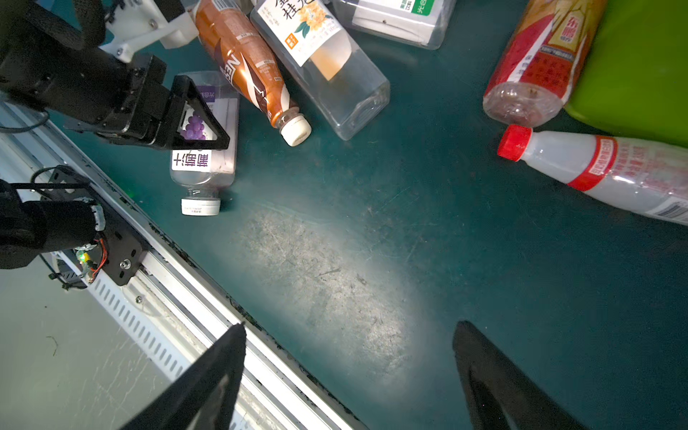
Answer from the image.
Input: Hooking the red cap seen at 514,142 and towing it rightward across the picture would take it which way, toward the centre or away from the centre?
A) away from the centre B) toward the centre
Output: A
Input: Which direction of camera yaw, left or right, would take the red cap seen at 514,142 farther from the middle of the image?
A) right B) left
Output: B
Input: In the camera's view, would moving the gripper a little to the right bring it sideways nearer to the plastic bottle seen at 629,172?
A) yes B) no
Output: A
